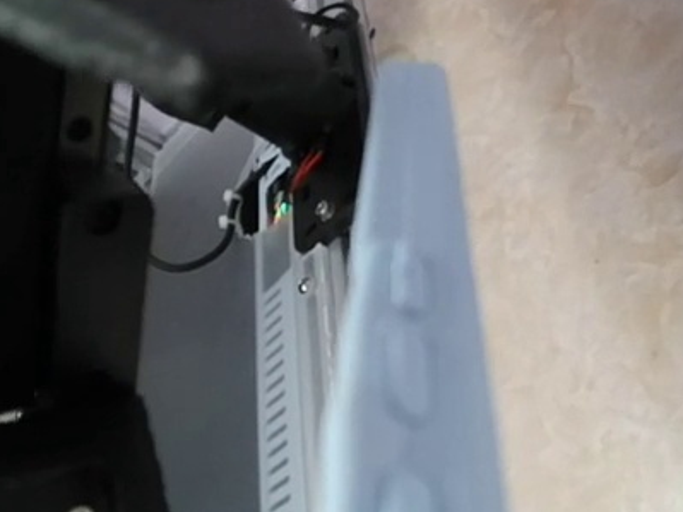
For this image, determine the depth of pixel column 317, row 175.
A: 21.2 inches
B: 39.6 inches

A: 21.2 inches

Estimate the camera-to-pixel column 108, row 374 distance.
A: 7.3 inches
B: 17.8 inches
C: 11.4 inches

A: 7.3 inches

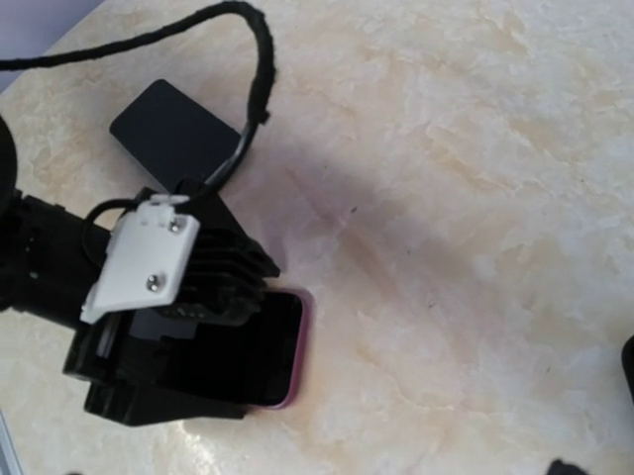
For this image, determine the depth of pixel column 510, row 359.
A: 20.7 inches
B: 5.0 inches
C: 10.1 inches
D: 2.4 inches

C: 10.1 inches

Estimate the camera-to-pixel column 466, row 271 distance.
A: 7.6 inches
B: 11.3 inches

B: 11.3 inches

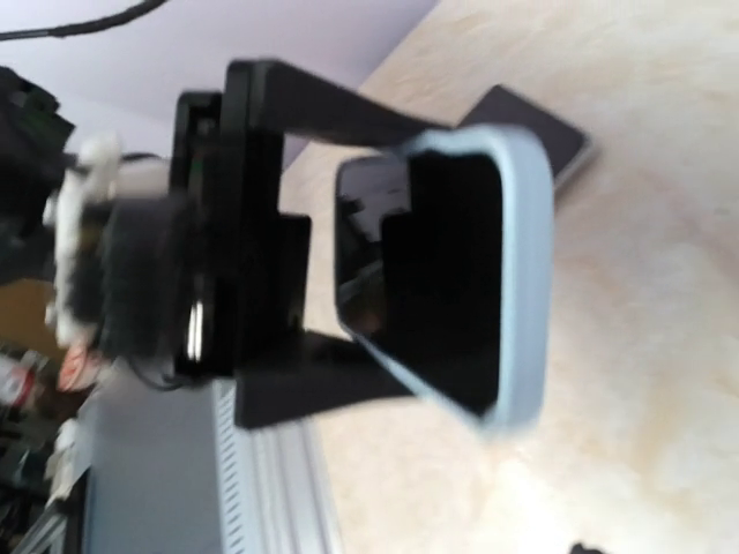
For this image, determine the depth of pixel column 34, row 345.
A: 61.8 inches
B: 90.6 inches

A: 61.8 inches

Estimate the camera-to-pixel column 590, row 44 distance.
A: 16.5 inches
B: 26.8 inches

A: 16.5 inches

